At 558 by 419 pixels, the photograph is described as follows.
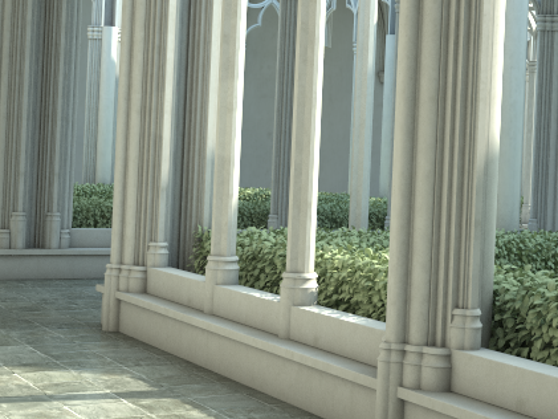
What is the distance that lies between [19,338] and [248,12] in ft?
68.4

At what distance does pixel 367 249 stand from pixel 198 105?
9.75 ft

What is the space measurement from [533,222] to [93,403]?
39.9ft

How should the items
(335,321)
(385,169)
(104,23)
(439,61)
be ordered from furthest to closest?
(104,23) → (385,169) → (335,321) → (439,61)

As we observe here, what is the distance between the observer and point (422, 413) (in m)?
6.29

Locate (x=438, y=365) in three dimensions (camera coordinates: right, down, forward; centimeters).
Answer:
(85, 84, 630)

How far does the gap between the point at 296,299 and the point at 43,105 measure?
25.0ft

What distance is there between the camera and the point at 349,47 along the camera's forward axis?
103 feet

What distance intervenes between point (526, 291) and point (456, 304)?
49 cm

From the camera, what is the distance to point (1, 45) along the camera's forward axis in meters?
14.6

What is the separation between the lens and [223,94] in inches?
360

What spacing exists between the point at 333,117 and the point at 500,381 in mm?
25453

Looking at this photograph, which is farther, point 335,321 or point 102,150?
point 102,150

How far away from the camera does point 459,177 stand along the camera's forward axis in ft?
20.7

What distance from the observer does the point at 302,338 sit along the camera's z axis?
7.84m

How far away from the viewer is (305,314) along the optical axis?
782cm

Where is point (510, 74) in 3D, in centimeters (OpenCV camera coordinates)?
(242, -140, 1206)

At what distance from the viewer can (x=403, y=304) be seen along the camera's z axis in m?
6.45

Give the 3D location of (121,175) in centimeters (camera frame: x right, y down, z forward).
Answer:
(-137, -30, 1053)

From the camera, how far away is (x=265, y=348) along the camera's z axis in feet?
25.9

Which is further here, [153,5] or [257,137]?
[257,137]

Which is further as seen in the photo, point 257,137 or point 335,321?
point 257,137

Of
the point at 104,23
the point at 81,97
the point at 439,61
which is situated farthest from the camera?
the point at 81,97
